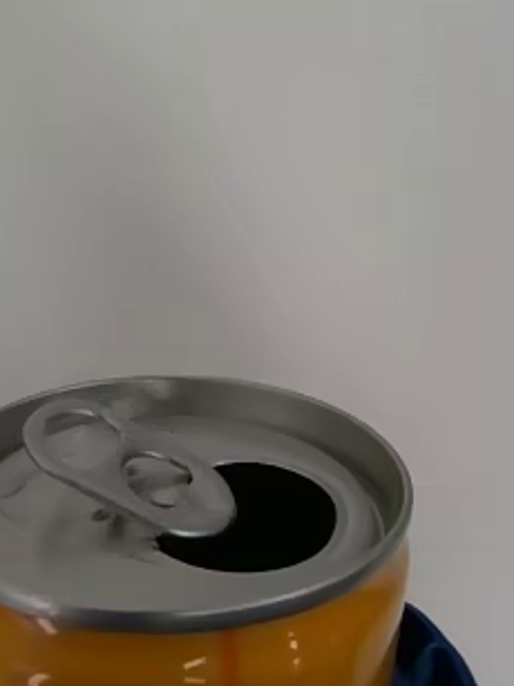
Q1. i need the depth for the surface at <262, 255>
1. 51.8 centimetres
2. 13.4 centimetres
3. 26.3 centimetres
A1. 3.

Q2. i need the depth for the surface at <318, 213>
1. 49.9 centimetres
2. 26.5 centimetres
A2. 2.

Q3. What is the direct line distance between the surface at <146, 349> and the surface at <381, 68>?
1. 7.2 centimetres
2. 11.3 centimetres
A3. 2.

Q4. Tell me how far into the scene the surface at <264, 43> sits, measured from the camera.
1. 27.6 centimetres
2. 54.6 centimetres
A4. 1.

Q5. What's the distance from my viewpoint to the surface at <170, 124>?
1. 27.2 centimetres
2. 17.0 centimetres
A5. 1.

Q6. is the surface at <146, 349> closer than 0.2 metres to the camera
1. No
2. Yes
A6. 1.

